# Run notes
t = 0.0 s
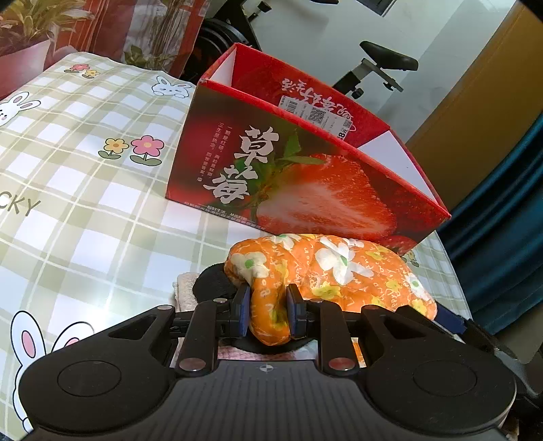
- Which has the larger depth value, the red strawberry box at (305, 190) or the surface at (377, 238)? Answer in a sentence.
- The more distant is the surface at (377, 238).
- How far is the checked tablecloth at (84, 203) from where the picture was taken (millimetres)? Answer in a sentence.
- The depth is 191 millimetres.
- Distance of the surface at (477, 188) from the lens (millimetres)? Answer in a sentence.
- That's 663 millimetres.
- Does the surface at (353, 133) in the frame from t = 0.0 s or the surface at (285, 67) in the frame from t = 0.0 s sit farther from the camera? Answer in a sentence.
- The surface at (353, 133) in the frame from t = 0.0 s is deeper.
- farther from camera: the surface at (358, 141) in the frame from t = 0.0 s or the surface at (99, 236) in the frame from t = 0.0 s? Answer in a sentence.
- The more distant is the surface at (358, 141) in the frame from t = 0.0 s.
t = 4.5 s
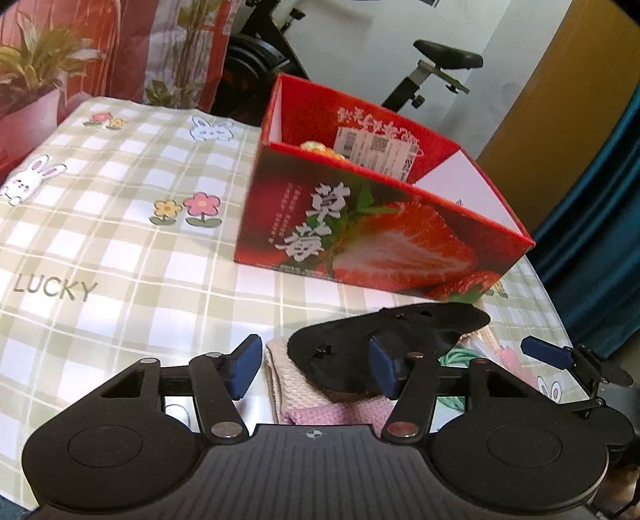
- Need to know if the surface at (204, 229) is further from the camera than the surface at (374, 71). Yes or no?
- No
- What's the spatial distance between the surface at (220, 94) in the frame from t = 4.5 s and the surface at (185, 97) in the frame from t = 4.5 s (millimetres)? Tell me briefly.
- approx 290 millimetres
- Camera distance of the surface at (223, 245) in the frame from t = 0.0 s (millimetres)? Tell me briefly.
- Depth: 242 millimetres.
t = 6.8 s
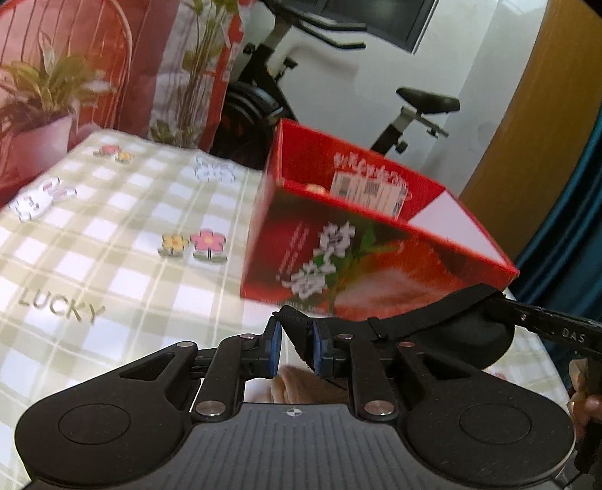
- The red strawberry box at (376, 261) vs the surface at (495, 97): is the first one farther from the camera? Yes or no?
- No
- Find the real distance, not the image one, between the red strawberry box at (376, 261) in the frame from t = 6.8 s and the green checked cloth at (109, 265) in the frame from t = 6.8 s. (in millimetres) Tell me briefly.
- Straight line: 260 millimetres.
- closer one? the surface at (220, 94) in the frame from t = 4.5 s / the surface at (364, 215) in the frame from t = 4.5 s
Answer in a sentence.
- That would be the surface at (364, 215) in the frame from t = 4.5 s.
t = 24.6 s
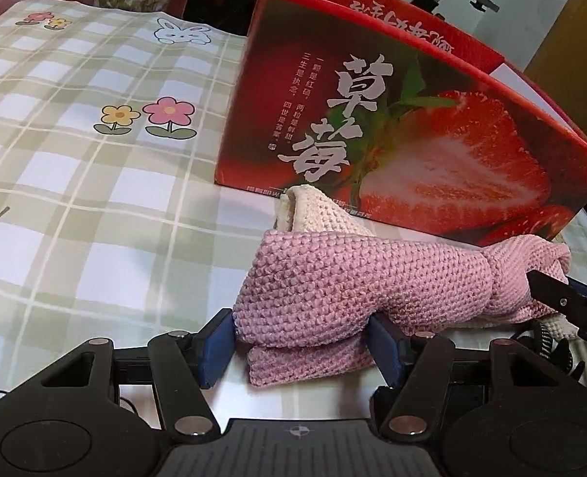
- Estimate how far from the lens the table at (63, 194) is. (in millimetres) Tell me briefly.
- 183 millimetres or so.
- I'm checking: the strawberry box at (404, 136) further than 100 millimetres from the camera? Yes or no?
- Yes
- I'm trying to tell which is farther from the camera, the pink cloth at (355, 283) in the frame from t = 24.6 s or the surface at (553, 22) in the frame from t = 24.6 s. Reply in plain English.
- Probably the surface at (553, 22) in the frame from t = 24.6 s.
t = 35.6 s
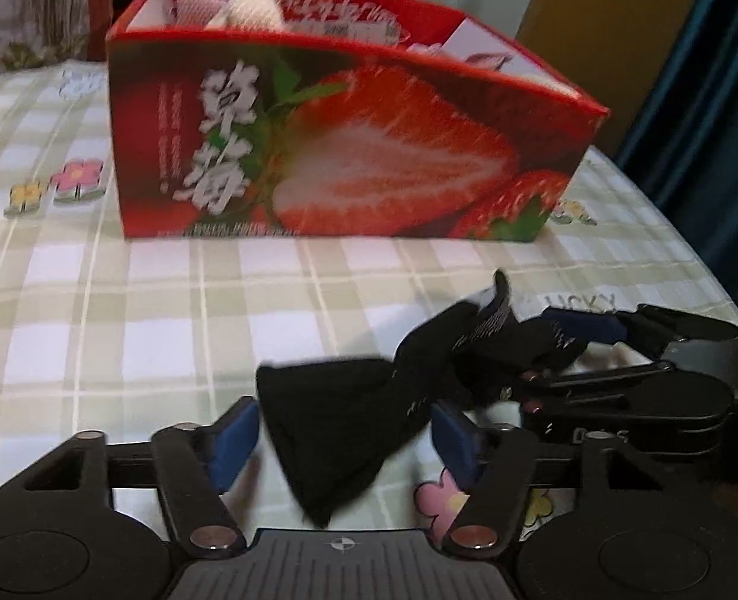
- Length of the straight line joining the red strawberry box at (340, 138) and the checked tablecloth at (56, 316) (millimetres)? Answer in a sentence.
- The distance is about 181 millimetres.
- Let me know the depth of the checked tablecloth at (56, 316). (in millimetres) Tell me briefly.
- Maybe 191 millimetres.
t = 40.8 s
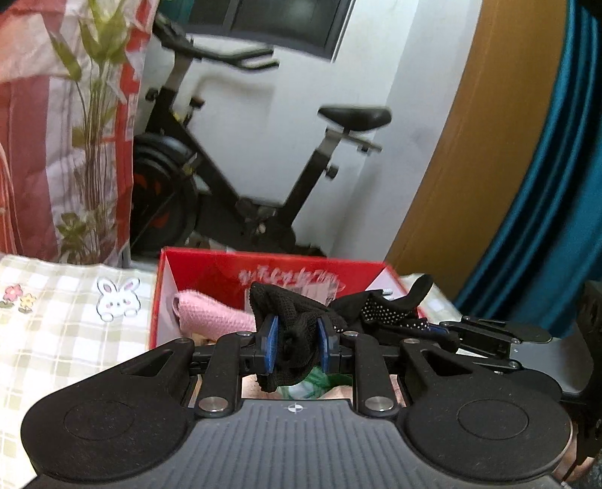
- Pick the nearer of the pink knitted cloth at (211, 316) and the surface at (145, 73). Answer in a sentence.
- The pink knitted cloth at (211, 316) is closest.
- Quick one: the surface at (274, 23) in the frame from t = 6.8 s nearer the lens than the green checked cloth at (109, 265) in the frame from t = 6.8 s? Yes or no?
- No
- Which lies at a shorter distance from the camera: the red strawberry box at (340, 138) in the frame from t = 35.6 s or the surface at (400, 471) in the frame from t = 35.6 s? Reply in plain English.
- The surface at (400, 471) in the frame from t = 35.6 s, it seems.
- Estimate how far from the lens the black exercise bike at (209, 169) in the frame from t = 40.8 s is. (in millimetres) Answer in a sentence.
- It's 936 millimetres away.
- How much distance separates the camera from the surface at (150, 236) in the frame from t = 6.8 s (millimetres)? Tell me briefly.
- 292 millimetres.
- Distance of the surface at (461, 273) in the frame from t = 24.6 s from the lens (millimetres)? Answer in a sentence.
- It's 168 millimetres away.
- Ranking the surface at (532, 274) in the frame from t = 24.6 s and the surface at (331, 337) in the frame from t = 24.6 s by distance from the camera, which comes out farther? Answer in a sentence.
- My answer is the surface at (532, 274) in the frame from t = 24.6 s.
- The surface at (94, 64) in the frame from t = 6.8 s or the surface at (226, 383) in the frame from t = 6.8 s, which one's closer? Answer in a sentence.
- The surface at (226, 383) in the frame from t = 6.8 s sits closer.
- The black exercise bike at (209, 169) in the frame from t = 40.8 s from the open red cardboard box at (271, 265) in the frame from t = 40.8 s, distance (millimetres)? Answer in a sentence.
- I get 728 millimetres.
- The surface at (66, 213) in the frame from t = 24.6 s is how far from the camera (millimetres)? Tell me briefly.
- 176 millimetres, roughly.
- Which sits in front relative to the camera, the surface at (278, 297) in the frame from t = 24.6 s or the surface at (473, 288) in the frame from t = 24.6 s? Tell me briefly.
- The surface at (278, 297) in the frame from t = 24.6 s.
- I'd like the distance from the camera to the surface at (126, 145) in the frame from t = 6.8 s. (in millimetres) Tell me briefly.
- Estimated at 439 millimetres.
